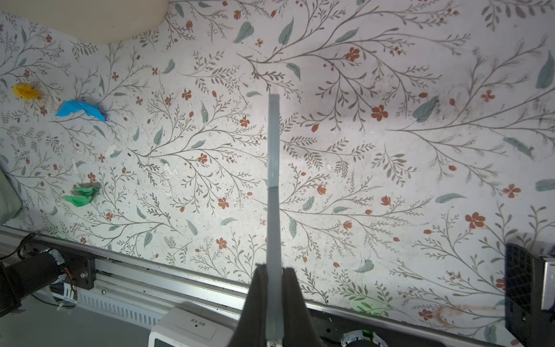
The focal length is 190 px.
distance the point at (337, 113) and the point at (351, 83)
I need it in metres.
My estimate is 0.037 m.
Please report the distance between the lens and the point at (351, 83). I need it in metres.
0.246 m, roughly.
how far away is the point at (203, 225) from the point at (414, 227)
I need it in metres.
~0.307 m
